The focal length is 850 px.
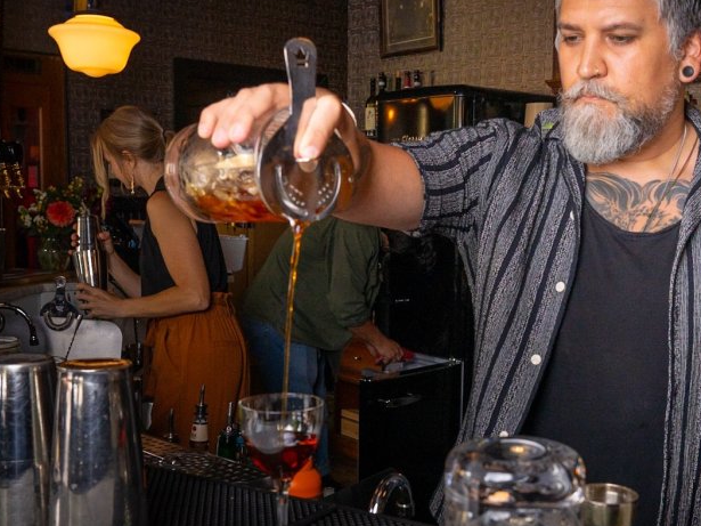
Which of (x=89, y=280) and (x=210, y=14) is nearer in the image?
(x=89, y=280)

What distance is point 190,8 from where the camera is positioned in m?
7.74

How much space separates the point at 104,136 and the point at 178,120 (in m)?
4.92

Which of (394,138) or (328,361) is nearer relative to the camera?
(328,361)

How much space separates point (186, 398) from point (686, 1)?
7.06ft

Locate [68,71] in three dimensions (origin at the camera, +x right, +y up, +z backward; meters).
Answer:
(-2.27, 1.55, -7.00)

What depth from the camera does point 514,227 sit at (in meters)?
1.43

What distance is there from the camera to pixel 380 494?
49.0 inches

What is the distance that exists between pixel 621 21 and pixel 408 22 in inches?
167

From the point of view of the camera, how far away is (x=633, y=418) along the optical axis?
136 centimetres

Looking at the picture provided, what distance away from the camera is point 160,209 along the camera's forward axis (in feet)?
9.25

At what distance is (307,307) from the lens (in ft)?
11.1

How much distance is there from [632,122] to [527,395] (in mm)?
468

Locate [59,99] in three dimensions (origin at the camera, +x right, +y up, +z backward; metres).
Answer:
(-2.34, 1.32, -7.00)

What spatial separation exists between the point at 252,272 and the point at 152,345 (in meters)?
2.67

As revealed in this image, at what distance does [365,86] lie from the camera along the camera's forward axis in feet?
18.5

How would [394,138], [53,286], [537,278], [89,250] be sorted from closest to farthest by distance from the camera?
[537,278] < [89,250] < [53,286] < [394,138]

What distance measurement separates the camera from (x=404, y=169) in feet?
4.48

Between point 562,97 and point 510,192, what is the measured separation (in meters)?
0.18

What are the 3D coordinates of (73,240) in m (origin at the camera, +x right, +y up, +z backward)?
(-1.07, 0.09, -3.35)

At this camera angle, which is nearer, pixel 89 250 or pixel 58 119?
pixel 89 250

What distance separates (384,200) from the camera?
53.1 inches

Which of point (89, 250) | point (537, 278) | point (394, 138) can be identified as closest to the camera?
point (537, 278)
